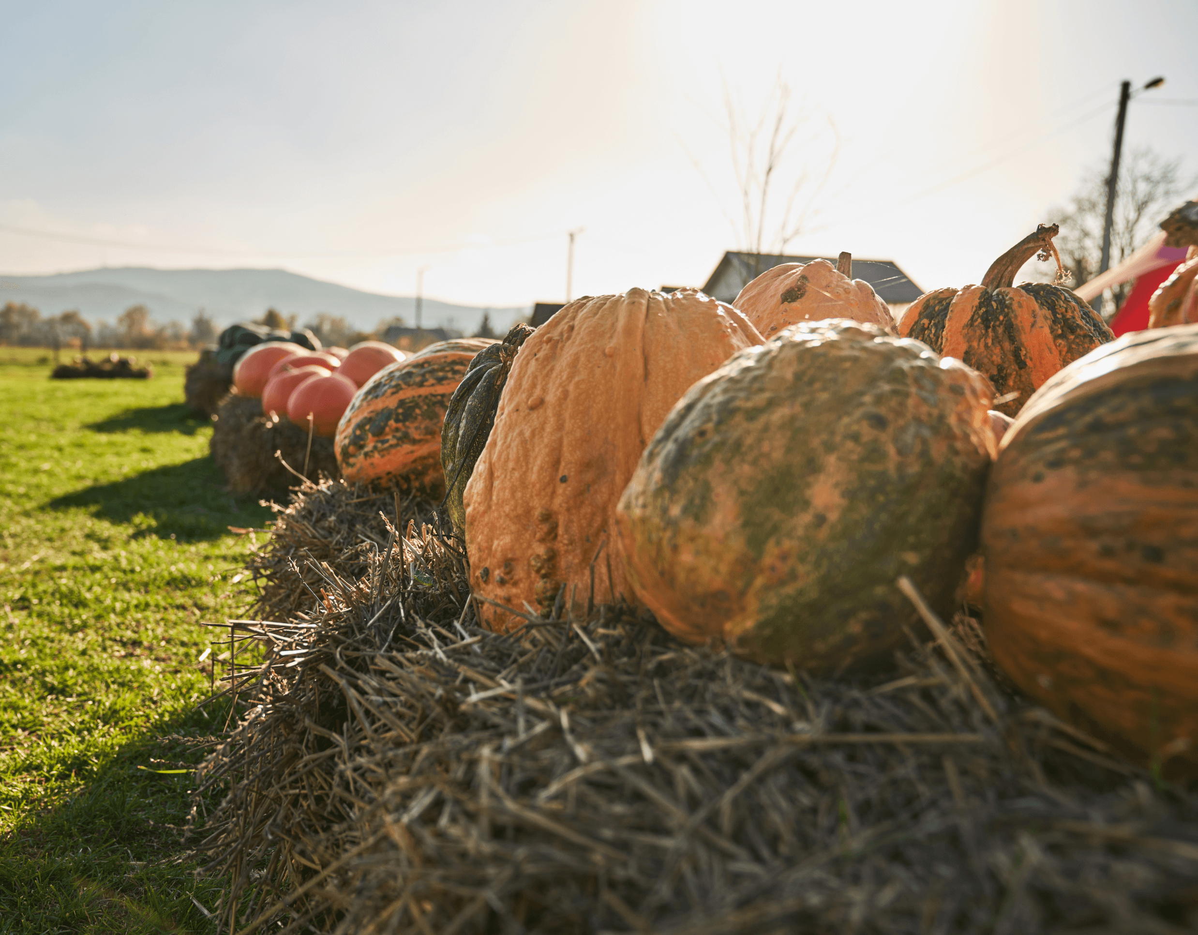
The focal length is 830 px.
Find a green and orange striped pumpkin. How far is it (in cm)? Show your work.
Pixel: (1009, 325)
Endpoints: (899, 325), (1105, 323)
Size in pixels = sqrt((1105 - 899)^2 + (325 - 323)^2) = 206 px
True size ≈ 25.9 cm
Distance = focal length * true size / size in pixels = 830 * 25.9 / 206 = 104.4 cm
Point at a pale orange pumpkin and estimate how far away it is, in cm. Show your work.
Pixel: (582, 440)
Endpoints: (484, 620), (668, 294)
Size in pixels = sqrt((668 - 484)^2 + (620 - 294)^2) = 374 px
True size ≈ 37.1 cm
Distance = focal length * true size / size in pixels = 830 * 37.1 / 374 = 82.3 cm
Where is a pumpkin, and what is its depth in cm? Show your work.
Pixel: (811, 495)
Endpoints: (650, 607), (984, 380)
Size in pixels = sqrt((984 - 650)^2 + (607 - 380)^2) = 404 px
True size ≈ 31.4 cm
Distance = focal length * true size / size in pixels = 830 * 31.4 / 404 = 64.5 cm
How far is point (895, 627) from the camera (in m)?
0.633
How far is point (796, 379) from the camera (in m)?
0.663
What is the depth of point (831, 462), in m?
0.635
